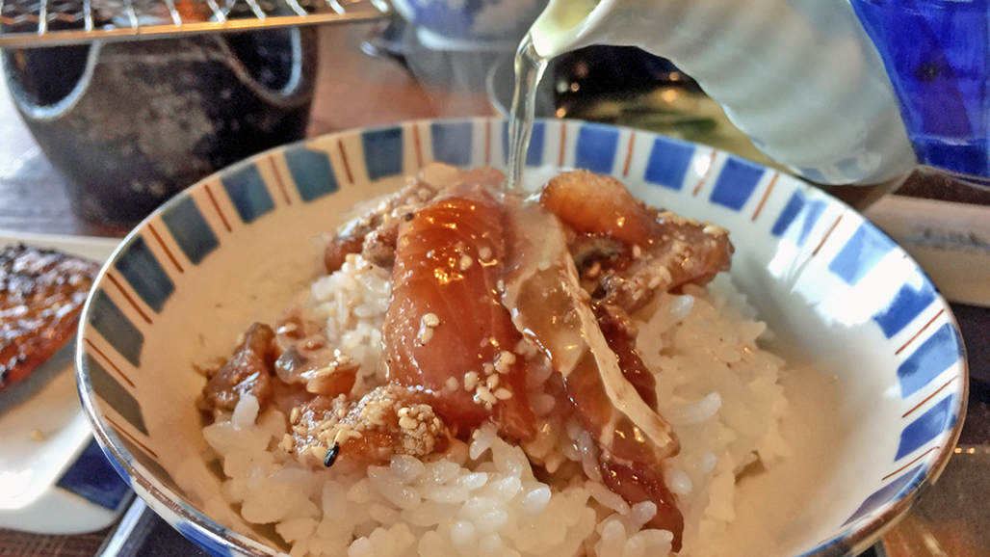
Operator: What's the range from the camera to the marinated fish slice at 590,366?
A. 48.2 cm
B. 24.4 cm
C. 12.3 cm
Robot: C
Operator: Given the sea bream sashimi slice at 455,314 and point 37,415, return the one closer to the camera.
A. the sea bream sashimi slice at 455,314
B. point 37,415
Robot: A
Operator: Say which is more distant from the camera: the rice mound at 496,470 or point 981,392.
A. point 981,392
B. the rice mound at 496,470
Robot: A
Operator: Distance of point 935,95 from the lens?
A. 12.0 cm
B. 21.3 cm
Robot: A
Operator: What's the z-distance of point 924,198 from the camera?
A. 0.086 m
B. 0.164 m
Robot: B
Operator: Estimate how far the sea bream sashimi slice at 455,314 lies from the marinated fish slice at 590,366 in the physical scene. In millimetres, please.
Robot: 25 mm
